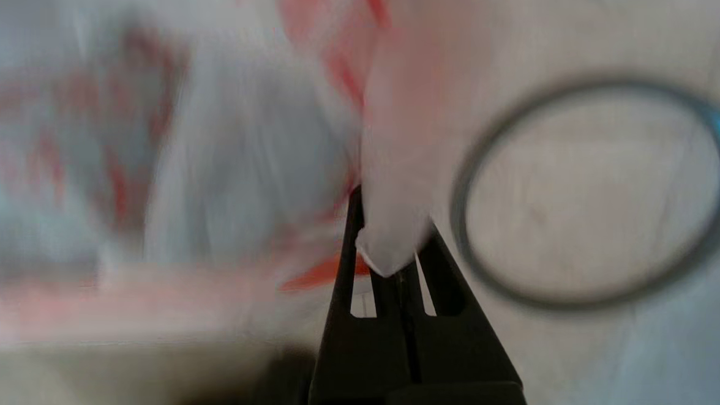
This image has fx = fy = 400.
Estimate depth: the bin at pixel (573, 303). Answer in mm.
429 mm
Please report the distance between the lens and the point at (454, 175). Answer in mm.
374 mm
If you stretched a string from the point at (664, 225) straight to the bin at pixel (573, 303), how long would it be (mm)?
120 mm
